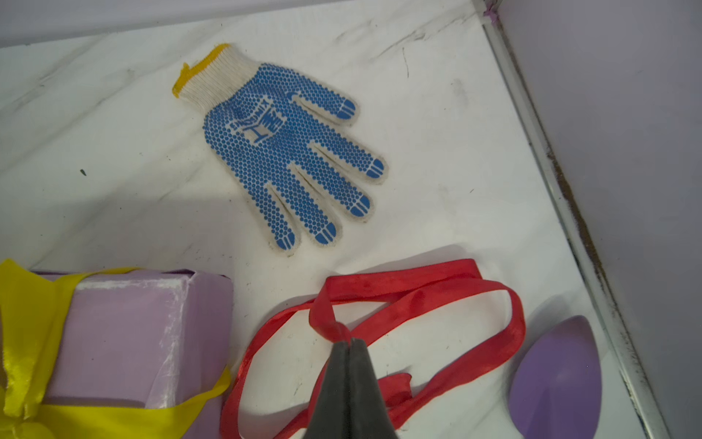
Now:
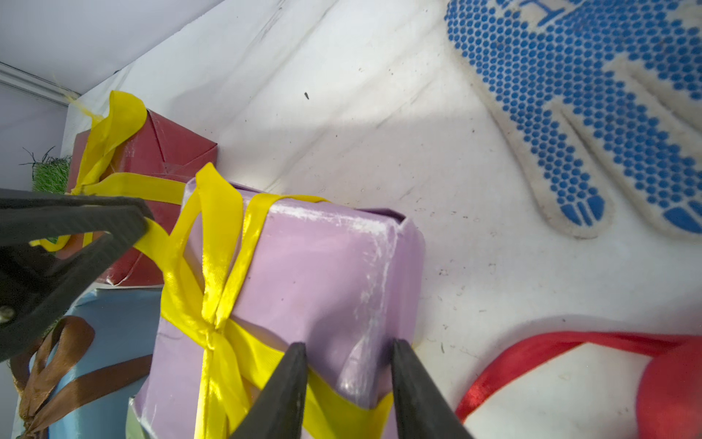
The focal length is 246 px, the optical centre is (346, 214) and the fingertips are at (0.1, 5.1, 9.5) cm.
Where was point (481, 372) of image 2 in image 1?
[248, 354]
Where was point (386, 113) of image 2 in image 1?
[167, 189]
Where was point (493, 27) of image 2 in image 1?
[231, 139]
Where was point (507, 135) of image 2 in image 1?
[247, 202]
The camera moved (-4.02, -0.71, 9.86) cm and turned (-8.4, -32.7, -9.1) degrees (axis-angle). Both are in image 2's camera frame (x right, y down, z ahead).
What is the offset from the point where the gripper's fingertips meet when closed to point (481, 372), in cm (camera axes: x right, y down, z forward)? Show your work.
Same point in image 1: (248, 354)
Lens distortion: small
Without the rotation = (248, 354) rotated by (8.4, 32.7, 9.1) degrees = (379, 297)
Disparity in x = 379 − 481 = -102 px
Pixels from centre = 379 − 346 = 33 px
Depth = (focal length × move right − pixels from centre × move ahead) ÷ disparity = (246 × (-4.02) − 33 × 9.86) ÷ (-102) = (-988.92 − 325.38) ÷ (-102) = -1314.3 ÷ (-102) = 12.9 cm
Right of the camera ≈ 7.1 cm
Down from the camera ≈ 7.8 cm
From the fingertips = (right, down, depth) − fingertips = (7.1, 7.8, 12.9) − (0.1, 5.1, 9.5) = (7.0, 2.7, 3.4) cm
Would closing now pinch that exact spot? no
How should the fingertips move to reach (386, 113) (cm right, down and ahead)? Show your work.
Same point in image 1: (167, 189)
Lens distortion: small
Without the rotation = (167, 189) rotated by (8.4, 32.7, 9.1) degrees = (337, 146)
Disparity in x = 337 − 386 = -49 px
Pixels from centre = 337 − 346 = -9 px
Depth = (focal length × move right − pixels from centre × move ahead) ÷ disparity = (246 × (-4.02) − (-9) × 9.86) ÷ (-49) = (-988.92 − (-88.74)) ÷ (-49) = -900.18 ÷ (-49) = 18.4 cm
Right of the camera ≈ 3.0 cm
Down from the camera ≈ -7.0 cm
From the fingertips = (right, down, depth) − fingertips = (3.0, -7.0, 18.4) − (0.1, 5.1, 9.5) = (2.9, -12.1, 8.9) cm
Would closing now pinch that exact spot? no
